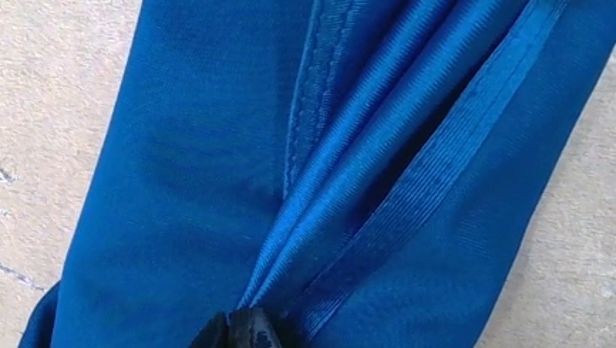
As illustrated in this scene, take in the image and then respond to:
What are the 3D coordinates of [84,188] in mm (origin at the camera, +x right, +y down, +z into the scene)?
(-58, 4, 156)

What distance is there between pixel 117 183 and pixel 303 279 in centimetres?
5.1

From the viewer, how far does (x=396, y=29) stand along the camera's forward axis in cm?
13.0

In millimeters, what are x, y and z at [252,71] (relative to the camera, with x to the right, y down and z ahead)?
(-13, -23, 140)

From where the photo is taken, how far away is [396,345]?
0.448 feet

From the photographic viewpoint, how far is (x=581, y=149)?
14.0 cm

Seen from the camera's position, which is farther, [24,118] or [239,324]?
[24,118]

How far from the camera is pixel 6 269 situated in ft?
0.53

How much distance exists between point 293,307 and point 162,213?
3.8 centimetres

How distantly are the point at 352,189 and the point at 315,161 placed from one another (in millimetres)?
10

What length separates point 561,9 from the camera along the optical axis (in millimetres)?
127

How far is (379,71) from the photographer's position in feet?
0.43

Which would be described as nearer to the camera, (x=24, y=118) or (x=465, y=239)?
(x=465, y=239)

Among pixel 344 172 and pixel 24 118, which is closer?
pixel 344 172

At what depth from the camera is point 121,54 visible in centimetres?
15.2

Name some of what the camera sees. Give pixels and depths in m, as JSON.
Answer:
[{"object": "napkin", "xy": [215, 129], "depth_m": 0.141}]

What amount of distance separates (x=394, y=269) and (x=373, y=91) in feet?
0.13

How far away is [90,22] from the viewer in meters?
0.15
